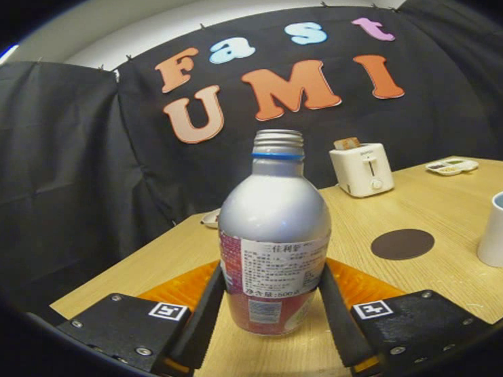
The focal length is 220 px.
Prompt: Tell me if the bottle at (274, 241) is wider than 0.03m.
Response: yes

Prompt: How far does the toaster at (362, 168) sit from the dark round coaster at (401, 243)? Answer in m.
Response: approximately 0.346m

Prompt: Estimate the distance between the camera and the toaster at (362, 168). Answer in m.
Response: approximately 0.590m

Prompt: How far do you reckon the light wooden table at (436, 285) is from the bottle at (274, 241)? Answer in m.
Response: approximately 0.215m

